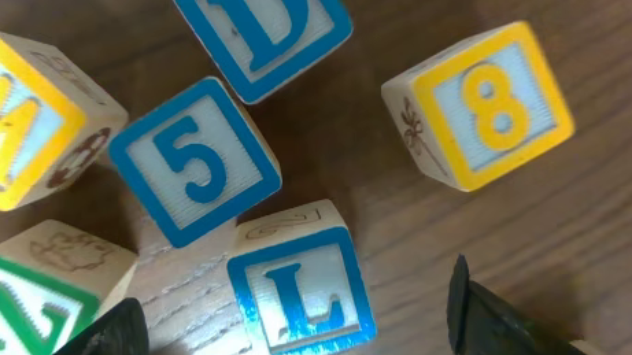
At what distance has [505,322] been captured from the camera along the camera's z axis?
0.077 m

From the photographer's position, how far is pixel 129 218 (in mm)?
129

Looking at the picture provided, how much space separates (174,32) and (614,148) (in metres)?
0.139

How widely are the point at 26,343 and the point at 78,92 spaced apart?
6.0cm

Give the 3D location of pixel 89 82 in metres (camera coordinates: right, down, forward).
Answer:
(-0.062, -0.026, 0.117)

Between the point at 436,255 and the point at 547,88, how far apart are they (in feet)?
0.199

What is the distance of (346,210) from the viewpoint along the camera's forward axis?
0.447ft

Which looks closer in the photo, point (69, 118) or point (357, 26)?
point (69, 118)

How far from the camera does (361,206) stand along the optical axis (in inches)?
5.38

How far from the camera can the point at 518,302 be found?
14.8 centimetres

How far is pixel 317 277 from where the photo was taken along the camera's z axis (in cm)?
10.5

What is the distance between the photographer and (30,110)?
9.3cm

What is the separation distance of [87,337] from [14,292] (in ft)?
0.132

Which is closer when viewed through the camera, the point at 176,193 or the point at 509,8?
the point at 176,193

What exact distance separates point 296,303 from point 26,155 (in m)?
0.070

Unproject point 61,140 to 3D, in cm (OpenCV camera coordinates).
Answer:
(-5.7, -0.8, 9.5)

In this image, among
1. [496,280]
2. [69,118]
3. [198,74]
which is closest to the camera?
[69,118]

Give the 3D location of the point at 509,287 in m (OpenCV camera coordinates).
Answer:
(0.062, 0.035, 0.146)

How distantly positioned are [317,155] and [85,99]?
0.064 m

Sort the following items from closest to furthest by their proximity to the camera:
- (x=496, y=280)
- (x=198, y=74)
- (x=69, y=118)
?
(x=69, y=118), (x=198, y=74), (x=496, y=280)

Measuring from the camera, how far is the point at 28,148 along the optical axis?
9.4 cm

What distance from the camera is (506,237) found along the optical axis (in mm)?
144
